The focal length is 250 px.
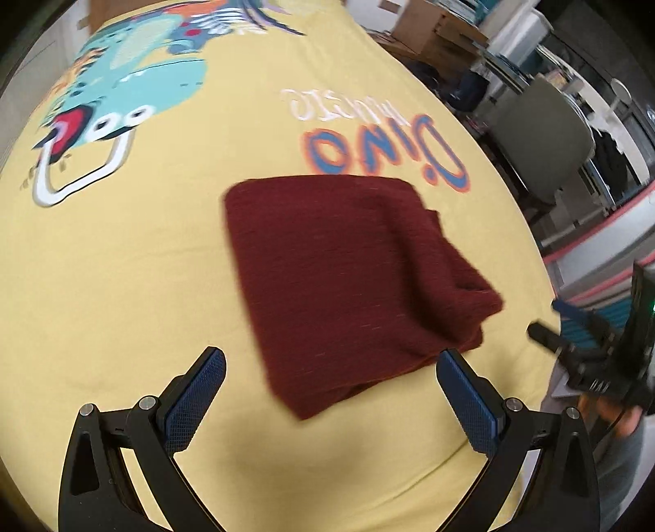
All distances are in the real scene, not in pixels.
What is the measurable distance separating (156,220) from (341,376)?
238 mm

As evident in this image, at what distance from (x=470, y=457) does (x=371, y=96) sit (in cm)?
58.8

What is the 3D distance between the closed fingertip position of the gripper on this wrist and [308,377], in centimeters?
8.6

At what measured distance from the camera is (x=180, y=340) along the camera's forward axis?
190 mm

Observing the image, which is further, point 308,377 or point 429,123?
point 429,123

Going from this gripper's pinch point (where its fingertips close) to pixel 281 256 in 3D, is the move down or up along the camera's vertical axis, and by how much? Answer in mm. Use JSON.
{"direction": "up", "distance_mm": 52}

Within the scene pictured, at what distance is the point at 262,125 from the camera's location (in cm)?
28.2

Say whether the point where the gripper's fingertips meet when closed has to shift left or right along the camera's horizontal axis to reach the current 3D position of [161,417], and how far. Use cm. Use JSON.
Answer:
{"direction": "left", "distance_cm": 5.3}

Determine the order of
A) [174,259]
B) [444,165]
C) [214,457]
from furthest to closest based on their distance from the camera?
1. [444,165]
2. [174,259]
3. [214,457]

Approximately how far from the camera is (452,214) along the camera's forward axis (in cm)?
31.1

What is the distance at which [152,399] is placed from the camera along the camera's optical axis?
0.06 meters

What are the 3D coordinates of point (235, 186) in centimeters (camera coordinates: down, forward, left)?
(-9.3, 23.7, 9.7)

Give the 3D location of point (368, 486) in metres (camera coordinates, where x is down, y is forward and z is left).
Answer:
(0.217, 0.192, -0.041)

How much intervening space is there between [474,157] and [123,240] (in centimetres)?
56.7

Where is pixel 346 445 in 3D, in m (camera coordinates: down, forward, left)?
(0.158, 0.198, -0.016)

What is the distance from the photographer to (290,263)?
221 millimetres

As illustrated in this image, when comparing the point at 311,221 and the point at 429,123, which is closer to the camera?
the point at 311,221

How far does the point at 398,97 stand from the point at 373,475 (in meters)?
0.60

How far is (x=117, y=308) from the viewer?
0.18 m

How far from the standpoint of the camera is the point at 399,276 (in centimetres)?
24.2

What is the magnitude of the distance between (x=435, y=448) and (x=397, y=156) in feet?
1.24

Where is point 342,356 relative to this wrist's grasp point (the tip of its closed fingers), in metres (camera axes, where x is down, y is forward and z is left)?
(0.034, 0.078, -0.011)

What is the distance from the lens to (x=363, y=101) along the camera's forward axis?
35.4 centimetres

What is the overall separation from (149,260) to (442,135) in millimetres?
494

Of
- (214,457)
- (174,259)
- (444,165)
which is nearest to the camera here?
(214,457)

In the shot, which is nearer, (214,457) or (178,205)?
(214,457)

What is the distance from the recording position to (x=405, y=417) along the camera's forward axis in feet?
0.72
